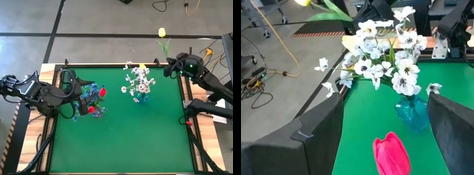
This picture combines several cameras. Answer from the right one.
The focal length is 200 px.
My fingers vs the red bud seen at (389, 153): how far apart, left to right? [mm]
9 millimeters right

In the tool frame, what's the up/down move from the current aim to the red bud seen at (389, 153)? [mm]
79 millimeters down

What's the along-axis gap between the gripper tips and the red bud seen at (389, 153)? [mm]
44 millimeters

